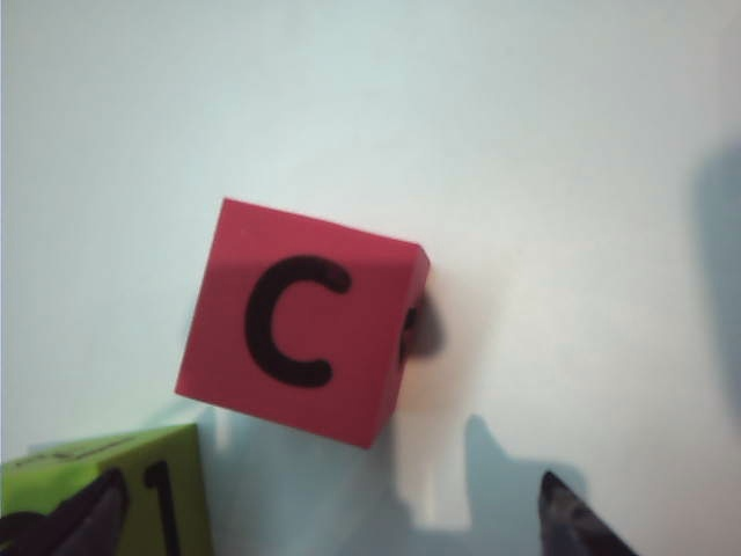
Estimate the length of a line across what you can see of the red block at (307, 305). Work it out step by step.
Actual size ≈ 4.9 cm
Endpoints: (279, 422), (328, 223)
Size in pixels = √((328 − 279)² + (422 − 223)²) = 205 px
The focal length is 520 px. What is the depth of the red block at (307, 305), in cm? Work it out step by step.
Distance = focal length × actual size / size in pixels = 520 × 4.9 / 205 = 12.4 cm
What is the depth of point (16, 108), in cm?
19.9
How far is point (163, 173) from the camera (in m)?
0.189
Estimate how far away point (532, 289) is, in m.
0.167
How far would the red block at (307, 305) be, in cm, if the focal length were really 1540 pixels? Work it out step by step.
Distance = focal length × actual size / size in pixels = 1540 × 4.9 / 205 = 36.8 cm
